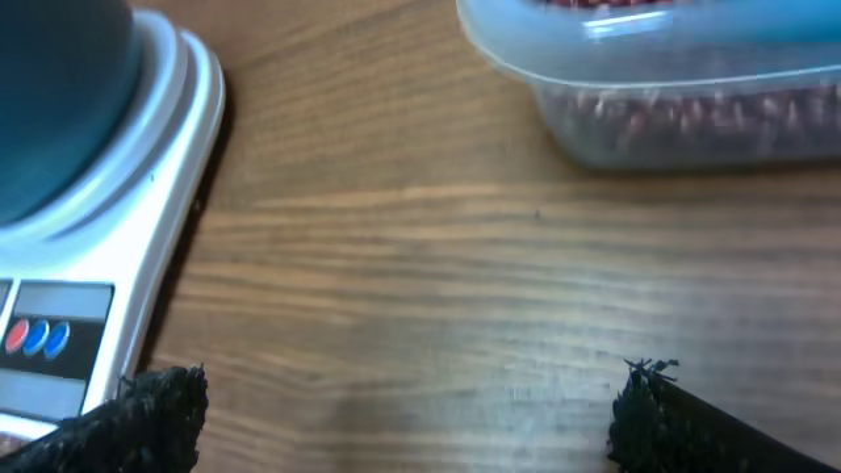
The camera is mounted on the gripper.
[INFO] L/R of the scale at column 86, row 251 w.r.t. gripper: left
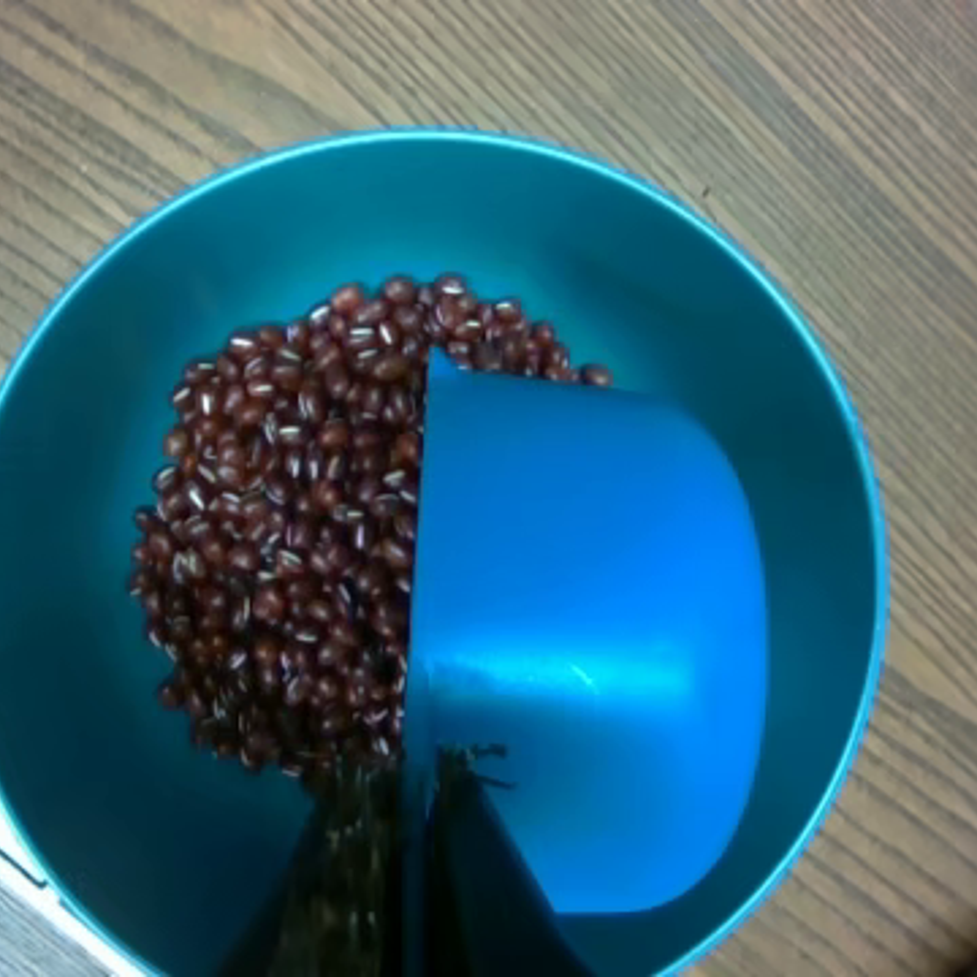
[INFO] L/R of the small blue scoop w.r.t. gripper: right
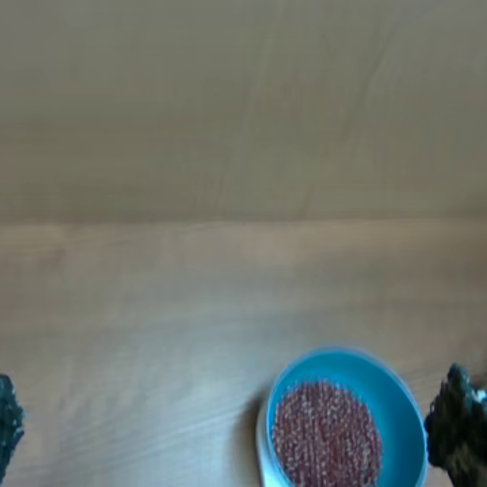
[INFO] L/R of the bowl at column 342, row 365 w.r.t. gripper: right
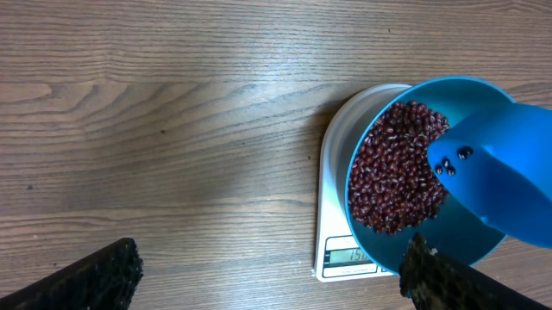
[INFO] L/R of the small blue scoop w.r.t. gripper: right
